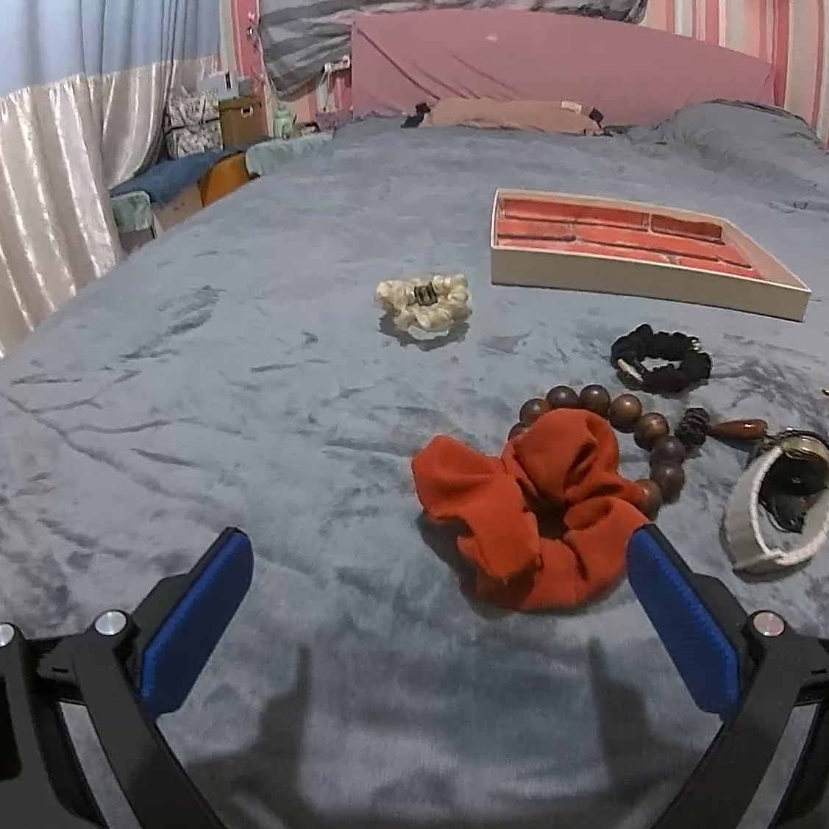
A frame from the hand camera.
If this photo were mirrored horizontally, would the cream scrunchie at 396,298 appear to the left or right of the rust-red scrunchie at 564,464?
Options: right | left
right
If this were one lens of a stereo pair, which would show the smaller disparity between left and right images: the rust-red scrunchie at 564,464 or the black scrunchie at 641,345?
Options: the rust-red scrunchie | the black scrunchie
the black scrunchie
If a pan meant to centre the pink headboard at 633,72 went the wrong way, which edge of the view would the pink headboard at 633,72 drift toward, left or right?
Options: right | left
right
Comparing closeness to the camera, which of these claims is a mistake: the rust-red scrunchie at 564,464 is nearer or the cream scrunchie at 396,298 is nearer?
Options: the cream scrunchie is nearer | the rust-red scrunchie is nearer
the cream scrunchie is nearer
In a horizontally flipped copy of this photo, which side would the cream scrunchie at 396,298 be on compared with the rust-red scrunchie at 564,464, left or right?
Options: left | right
right
